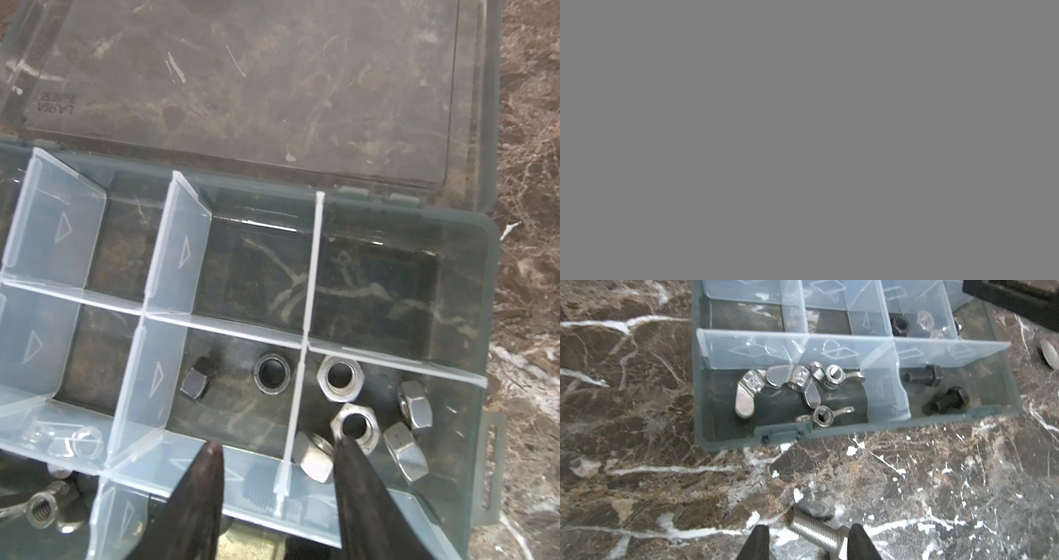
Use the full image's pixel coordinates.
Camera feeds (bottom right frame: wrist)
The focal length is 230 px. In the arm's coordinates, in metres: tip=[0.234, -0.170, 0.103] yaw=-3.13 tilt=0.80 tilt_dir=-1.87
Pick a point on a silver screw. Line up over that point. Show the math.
Silver screw: at (814, 535)
Going straight down, the gripper lands at: (768, 512)
Gap right in the picture ~ 0.034 m
Gap up in the picture ~ -0.015 m
Picture right, in the arm's axes = (cos(yaw), sin(yaw)) = (cos(-3.13), sin(-3.13)) = (-1.000, -0.012)
Picture up, in the arm's axes = (-sin(yaw), cos(yaw)) = (0.012, -1.000)
Move = gap right * picture right + gap up * picture up = 0.034 * (-1.000, -0.012) + (-0.015) * (0.012, -1.000) = (-0.034, 0.015) m
Goal = tip + move = (0.234, -0.170) + (-0.034, 0.015) = (0.200, -0.155) m
Length of the move = sqrt((-0.034)**2 + 0.015**2) = 0.037 m
Lined up before the move (within 0.02 m)? 0.037 >= 0.02, so no
